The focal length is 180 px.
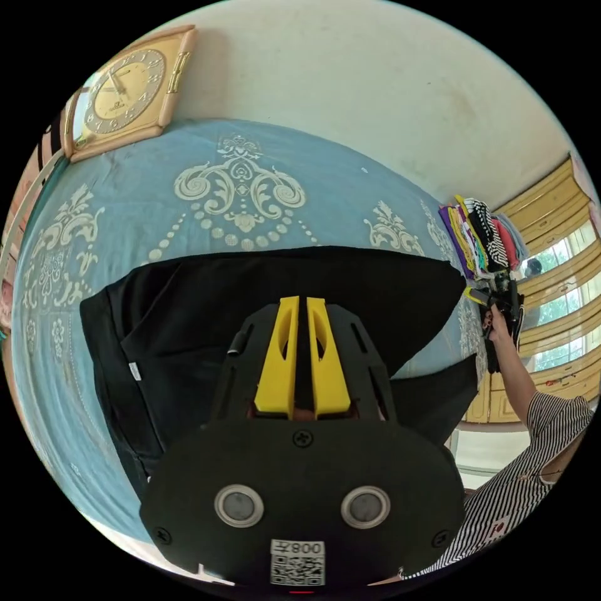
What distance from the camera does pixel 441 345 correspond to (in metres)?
0.322

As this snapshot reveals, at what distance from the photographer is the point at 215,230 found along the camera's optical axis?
19.5 centimetres

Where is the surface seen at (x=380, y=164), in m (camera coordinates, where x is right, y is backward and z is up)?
(0.266, -0.455, 0.482)

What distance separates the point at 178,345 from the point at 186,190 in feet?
0.708

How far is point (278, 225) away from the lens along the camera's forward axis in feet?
0.765

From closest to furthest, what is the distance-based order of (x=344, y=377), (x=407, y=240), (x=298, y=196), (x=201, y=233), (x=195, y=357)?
(x=344, y=377)
(x=195, y=357)
(x=201, y=233)
(x=298, y=196)
(x=407, y=240)

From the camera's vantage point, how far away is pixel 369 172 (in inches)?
15.50

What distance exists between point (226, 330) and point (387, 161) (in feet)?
2.396

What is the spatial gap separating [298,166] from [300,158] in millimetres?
38

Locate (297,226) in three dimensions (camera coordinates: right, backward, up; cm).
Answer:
(-0.8, -24.4, 11.5)

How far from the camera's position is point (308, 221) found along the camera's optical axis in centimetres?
25.5

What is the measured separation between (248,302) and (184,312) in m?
0.066

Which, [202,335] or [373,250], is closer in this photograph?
[202,335]

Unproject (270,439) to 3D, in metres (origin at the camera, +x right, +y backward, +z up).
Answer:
(-0.010, -0.046, -0.043)

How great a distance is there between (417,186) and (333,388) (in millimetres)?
894

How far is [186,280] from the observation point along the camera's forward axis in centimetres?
15.4

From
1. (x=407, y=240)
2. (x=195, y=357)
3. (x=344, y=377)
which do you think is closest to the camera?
(x=344, y=377)

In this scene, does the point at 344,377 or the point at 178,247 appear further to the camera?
the point at 178,247

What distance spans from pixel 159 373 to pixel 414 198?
30.99 inches

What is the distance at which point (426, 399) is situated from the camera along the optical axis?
0.835ft

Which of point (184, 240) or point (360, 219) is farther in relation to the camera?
point (360, 219)

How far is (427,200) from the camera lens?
576 mm

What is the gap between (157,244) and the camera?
16.2 centimetres
